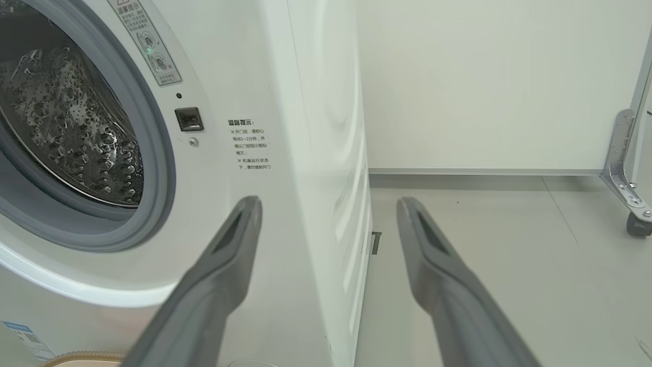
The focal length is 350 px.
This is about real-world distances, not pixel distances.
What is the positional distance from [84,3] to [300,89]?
196 mm

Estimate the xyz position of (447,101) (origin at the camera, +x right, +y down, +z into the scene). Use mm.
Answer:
(308, -211, 907)

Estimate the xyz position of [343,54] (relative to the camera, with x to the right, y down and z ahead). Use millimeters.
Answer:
(23, -194, 526)

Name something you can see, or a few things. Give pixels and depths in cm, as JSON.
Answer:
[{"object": "latch socket", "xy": [188, 120], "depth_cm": 31.8}]

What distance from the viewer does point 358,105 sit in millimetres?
695

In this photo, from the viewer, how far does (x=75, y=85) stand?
2.241 feet

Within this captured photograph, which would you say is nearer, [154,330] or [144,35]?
[154,330]

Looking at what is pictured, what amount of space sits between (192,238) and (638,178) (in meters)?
1.23

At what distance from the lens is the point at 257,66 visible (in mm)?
264

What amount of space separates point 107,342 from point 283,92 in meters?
0.52

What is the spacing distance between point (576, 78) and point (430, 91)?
32.9 centimetres

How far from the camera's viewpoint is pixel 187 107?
311mm

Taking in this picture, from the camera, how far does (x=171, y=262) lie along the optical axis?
1.389ft

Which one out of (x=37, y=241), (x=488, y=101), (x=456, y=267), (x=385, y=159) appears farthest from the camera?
(x=385, y=159)

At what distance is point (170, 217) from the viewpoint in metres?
0.38

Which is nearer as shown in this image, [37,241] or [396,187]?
[37,241]

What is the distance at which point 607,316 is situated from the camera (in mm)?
638

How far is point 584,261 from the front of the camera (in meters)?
0.76
